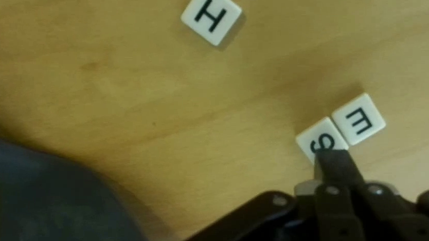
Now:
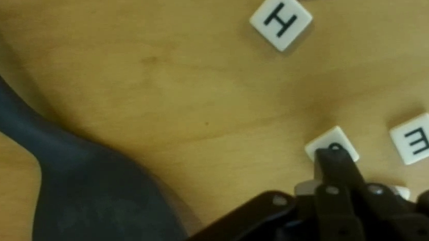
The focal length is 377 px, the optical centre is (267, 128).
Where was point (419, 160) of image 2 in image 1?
[363, 140]
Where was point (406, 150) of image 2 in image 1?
[349, 131]
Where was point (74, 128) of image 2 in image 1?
[24, 141]
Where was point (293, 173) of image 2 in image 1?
[246, 165]
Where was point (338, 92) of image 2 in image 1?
[278, 81]
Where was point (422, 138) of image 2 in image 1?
[363, 118]
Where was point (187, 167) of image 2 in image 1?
[141, 168]
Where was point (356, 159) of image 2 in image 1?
[306, 145]
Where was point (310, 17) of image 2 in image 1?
[240, 9]
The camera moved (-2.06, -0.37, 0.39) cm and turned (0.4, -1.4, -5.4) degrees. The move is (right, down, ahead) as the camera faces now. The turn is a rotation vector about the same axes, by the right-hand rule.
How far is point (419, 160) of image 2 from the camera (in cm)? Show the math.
Match in image 1: (363, 140)
Lens distortion: small
With the camera's turn undone = (363, 140) rotated by (-0.4, 1.4, 5.4) degrees = (371, 152)
Parallax in x = 371 - 419 = -48 px
Pixels from centre = 371 - 267 = 104 px
Depth = (focal length * move right - pixels from centre * move ahead) / parallax = (377 * (-2.06) - 104 * 0.39) / (-48) = (-776.62 - 40.56) / (-48) = -817.18 / (-48) = 17.0 cm
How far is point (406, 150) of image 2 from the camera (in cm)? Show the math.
Match in image 1: (349, 131)
Lens distortion: small
With the camera's turn undone = (349, 131) rotated by (-0.4, 1.4, 5.4) degrees = (358, 142)
Parallax in x = 358 - 406 = -48 px
Pixels from centre = 358 - 267 = 91 px
Depth = (focal length * move right - pixels from centre * move ahead) / parallax = (377 * (-2.06) - 91 * 0.39) / (-48) = (-776.62 - 35.49) / (-48) = -812.11 / (-48) = 16.9 cm
